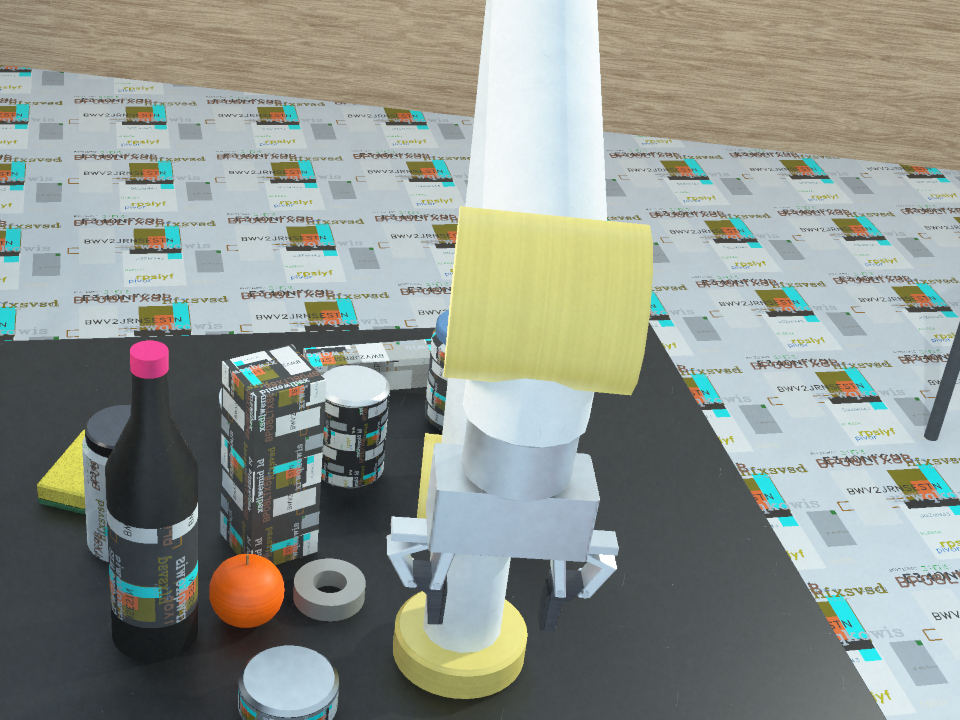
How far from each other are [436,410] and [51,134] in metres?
2.456

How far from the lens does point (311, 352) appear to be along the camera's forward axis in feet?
5.568

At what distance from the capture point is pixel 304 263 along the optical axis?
3.355 m

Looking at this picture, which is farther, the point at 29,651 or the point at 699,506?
the point at 699,506

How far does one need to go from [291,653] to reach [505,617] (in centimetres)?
19.9

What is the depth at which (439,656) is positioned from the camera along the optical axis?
1313 mm

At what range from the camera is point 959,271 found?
364.3 cm

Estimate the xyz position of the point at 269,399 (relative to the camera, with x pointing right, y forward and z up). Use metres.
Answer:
(-0.187, 1.335, -0.035)

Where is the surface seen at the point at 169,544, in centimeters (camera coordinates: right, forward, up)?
(-26.0, 125.8, -15.5)

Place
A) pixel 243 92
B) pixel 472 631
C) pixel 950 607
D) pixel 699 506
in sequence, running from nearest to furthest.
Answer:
pixel 472 631 → pixel 699 506 → pixel 950 607 → pixel 243 92

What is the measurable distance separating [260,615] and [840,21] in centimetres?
306.6

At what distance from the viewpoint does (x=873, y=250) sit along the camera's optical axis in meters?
3.693

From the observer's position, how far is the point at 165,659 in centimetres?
132.4

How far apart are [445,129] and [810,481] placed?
1.652 meters

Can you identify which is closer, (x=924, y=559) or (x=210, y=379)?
(x=210, y=379)

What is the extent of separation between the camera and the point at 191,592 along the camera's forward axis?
1.309 m

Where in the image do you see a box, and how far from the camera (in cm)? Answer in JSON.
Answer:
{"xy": [271, 454], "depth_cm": 137.0}

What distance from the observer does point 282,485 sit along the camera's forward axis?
139.7 centimetres
